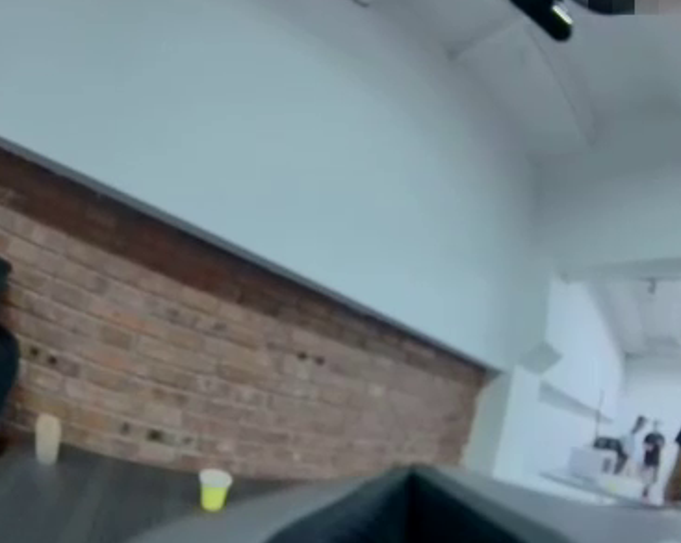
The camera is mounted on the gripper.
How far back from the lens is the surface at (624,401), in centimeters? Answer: About 367 centimeters.
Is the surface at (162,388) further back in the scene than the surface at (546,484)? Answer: no
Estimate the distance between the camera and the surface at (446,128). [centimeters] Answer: Roughly 131 centimeters from the viewpoint.
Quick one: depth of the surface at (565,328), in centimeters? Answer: 136 centimeters, roughly.
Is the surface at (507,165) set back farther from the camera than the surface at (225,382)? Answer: yes
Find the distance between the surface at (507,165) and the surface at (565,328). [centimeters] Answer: It's about 114 centimeters.
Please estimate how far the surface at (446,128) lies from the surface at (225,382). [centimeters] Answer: Best guess: 144 centimeters.
